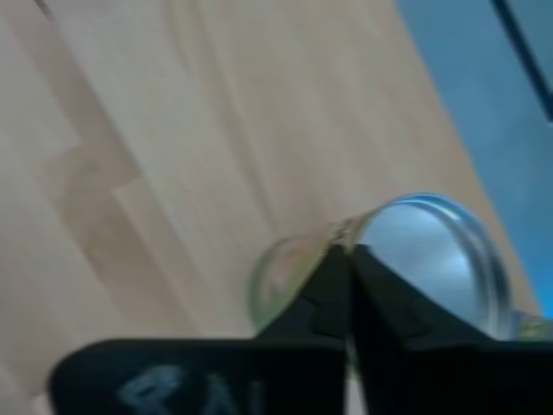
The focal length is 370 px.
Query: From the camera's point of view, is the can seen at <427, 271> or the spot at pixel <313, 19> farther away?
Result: spot at pixel <313, 19>
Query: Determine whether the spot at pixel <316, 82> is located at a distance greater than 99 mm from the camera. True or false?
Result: True
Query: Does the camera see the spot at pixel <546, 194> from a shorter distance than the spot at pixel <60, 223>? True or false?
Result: False
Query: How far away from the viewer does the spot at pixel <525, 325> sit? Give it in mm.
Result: 218
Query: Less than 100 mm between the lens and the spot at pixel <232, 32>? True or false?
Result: False
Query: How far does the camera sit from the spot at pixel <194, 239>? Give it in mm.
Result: 215
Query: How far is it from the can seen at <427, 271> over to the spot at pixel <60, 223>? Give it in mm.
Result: 314
